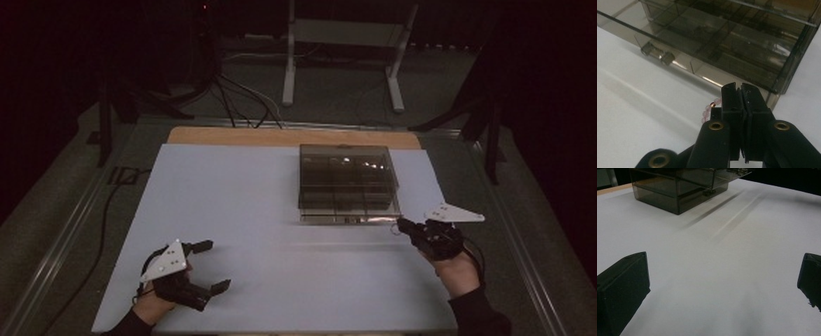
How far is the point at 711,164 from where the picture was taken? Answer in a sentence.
The camera depth at the point at 711,164 is 5.2 centimeters.
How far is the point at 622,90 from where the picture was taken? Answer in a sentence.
The camera depth at the point at 622,90 is 24.9 centimeters.
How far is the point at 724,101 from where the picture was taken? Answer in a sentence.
The camera depth at the point at 724,101 is 8.6 centimeters.
